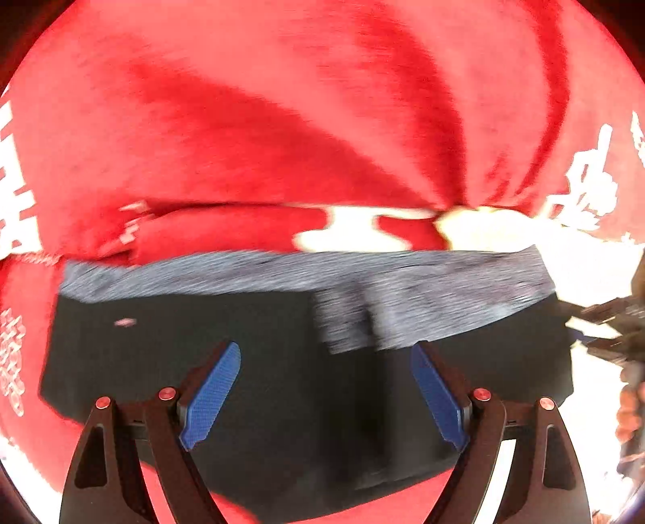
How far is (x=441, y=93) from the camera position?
0.382ft

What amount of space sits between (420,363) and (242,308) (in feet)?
0.47

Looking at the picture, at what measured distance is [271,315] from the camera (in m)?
0.19

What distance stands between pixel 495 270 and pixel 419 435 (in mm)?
165

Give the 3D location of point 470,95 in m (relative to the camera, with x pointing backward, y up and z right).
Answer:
(-0.114, 0.124, 0.102)

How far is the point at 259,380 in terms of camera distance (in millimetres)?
169

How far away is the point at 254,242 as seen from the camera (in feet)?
0.72

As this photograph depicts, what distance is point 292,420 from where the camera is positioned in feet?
0.51

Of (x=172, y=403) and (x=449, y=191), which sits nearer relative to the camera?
(x=172, y=403)

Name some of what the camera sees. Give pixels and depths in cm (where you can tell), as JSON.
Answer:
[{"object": "blue-grey patterned waistband", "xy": [242, 270], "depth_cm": 20.1}, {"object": "black pants", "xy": [262, 363], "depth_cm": 17.4}, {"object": "red blanket", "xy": [282, 121]}]

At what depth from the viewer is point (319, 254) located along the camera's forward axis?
0.20 meters

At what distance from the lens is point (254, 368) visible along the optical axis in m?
0.17

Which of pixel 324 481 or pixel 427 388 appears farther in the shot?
pixel 324 481

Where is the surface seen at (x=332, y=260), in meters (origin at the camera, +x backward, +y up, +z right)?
(-0.201, 0.012, 0.008)

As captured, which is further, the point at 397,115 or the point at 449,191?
the point at 449,191

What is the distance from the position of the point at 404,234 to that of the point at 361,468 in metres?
0.21

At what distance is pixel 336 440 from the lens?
0.479ft

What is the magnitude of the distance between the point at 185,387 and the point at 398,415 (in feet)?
0.47
